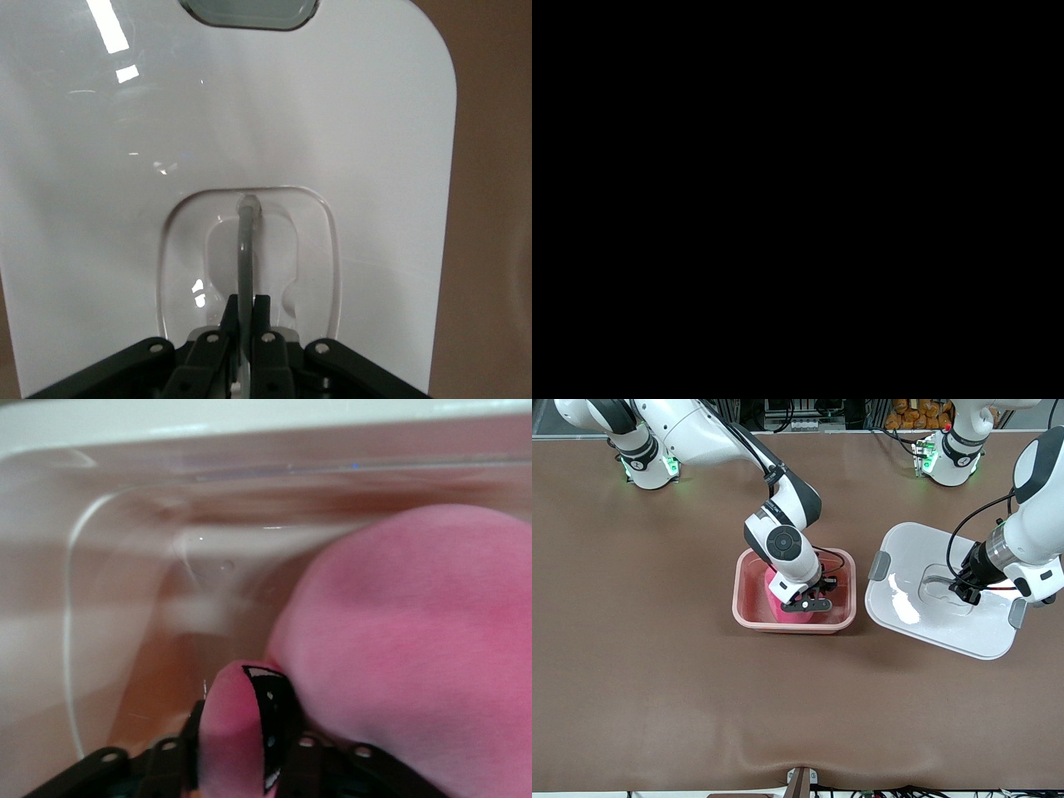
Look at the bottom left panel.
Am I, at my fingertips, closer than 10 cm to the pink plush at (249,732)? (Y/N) Y
